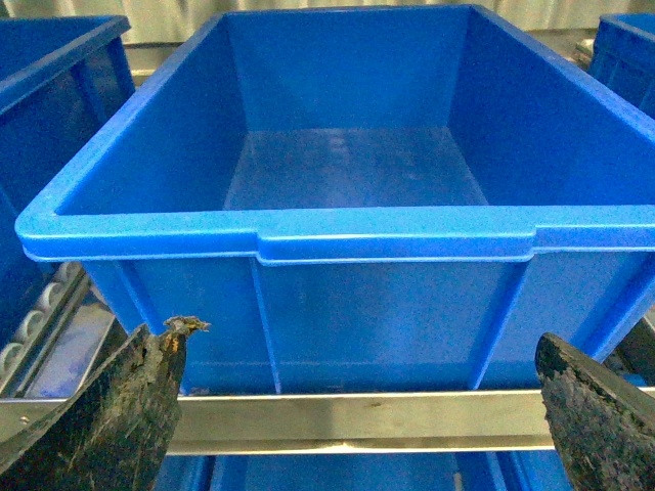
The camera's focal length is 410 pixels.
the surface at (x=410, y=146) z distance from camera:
59 cm
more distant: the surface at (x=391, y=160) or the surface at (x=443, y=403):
the surface at (x=391, y=160)
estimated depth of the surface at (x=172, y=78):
33 cm
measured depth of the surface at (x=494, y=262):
19 cm
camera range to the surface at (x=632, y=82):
52 cm
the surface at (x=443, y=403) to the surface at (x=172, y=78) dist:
32 cm
